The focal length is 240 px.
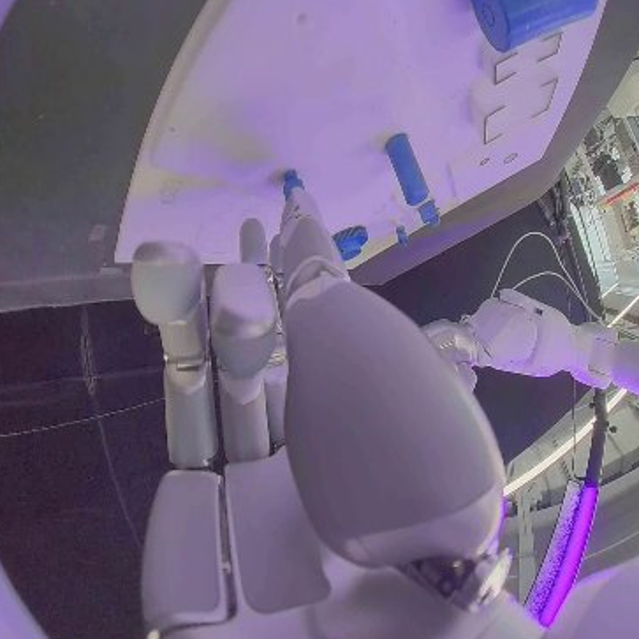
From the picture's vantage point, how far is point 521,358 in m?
0.290

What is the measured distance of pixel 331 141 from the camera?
133 millimetres

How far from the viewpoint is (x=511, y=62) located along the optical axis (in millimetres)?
77

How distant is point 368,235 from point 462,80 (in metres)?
0.223

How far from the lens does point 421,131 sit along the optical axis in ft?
0.480

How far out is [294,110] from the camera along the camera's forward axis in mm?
103

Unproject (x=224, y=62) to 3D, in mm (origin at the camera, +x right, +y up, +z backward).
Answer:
(-40, 79, -67)

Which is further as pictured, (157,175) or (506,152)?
(506,152)

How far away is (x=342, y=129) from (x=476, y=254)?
2.537 feet

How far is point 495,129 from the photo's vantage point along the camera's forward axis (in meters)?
0.127

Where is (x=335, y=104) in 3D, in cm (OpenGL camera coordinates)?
(0.6, 9.3, -10.8)

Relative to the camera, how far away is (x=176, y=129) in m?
0.085

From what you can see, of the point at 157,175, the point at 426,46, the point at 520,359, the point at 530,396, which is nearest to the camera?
the point at 426,46

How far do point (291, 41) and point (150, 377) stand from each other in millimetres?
797

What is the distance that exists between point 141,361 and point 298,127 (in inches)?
29.62

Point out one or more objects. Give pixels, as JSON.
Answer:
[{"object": "small blue peg", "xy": [291, 183]}]

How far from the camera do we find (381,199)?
9.26 inches

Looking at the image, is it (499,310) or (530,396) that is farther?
(530,396)
